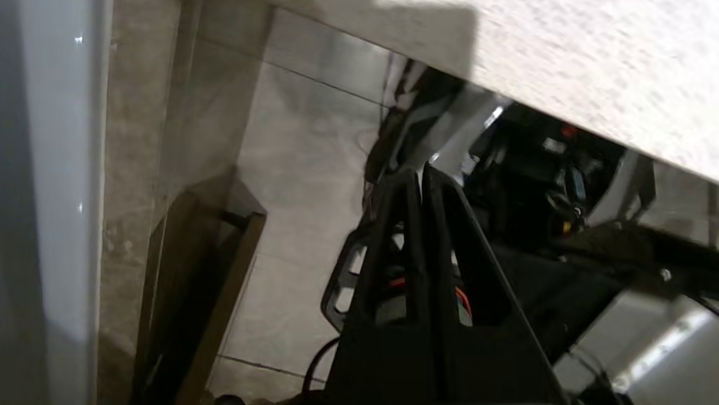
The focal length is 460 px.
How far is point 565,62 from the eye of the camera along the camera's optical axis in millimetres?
211

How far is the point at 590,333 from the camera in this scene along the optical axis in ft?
1.338

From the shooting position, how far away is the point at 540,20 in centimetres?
20.0

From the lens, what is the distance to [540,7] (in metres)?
0.198

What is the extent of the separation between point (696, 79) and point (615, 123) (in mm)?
40

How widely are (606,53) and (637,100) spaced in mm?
32

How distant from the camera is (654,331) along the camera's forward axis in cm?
40.9

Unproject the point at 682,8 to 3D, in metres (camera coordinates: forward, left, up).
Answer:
(0.196, -0.143, 0.086)

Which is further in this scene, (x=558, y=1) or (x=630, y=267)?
(x=630, y=267)

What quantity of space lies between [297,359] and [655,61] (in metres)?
1.475

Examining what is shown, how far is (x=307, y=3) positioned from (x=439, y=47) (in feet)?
0.202

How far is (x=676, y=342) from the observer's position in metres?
0.402

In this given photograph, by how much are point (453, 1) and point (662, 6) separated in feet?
0.304

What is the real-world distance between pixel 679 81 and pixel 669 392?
325mm

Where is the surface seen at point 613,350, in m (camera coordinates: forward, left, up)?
(0.422, -0.241, -0.141)

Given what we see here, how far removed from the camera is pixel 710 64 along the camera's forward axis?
0.209 m

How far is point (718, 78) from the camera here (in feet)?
0.697

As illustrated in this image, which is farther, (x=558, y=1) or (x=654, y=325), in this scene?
(x=654, y=325)

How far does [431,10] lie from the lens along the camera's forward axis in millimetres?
201

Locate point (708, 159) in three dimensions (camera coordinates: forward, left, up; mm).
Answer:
(234, -186, 23)
